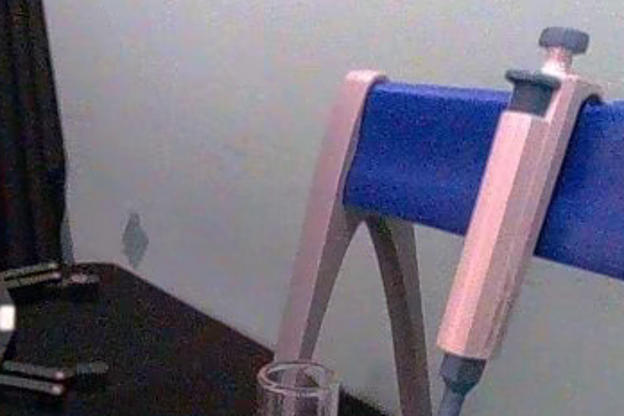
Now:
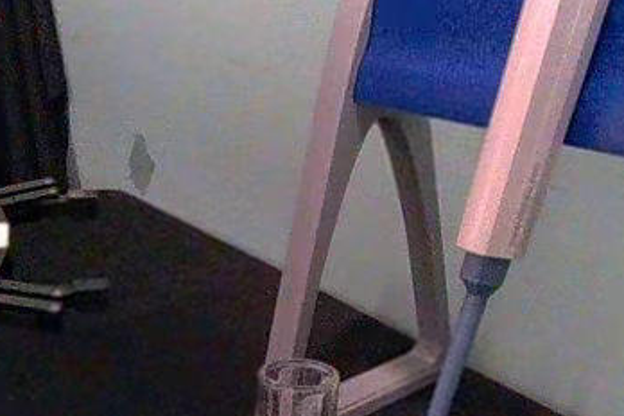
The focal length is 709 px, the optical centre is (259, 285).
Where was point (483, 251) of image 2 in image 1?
[461, 352]
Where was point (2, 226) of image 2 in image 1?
[9, 309]
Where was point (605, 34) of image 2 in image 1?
[568, 162]
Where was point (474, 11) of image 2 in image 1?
[452, 132]
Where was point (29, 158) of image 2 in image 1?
[25, 230]
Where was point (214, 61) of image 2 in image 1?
[209, 148]
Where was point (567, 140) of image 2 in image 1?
[537, 252]
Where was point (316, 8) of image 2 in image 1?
[308, 106]
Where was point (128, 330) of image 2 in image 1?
[119, 406]
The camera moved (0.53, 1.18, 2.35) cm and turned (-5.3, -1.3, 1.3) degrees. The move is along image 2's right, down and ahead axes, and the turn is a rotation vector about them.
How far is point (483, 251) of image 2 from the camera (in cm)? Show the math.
Match in image 1: (461, 352)
Lens distortion: small
Without the rotation = (461, 352) rotated by (5.3, 1.3, -1.3) degrees = (478, 282)
Shift in y = 282 - 251 = 31 px
Pixels from centre = 282 - 285 = -3 px
Depth = (focal length * move down - pixels from centre * move ahead) / shift = (709 * 1.18 - (-3) * 2.35) / 31 = (836.62 - (-7.05)) / 31 = 843.67 / 31 = 27.2 cm
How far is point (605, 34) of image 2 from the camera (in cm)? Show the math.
Match in image 1: (568, 162)
Lens distortion: small
Without the rotation = (568, 162) rotated by (5.3, 1.3, -1.3) degrees = (590, 84)
Shift in y = 84 - 34 = 50 px
Pixels from centre = 84 - 285 = -201 px
Depth = (focal length * move down - pixels from centre * move ahead) / shift = (709 * 1.18 - (-201) * 2.35) / 50 = (836.62 - (-472.35)) / 50 = 1308.97 / 50 = 26.2 cm
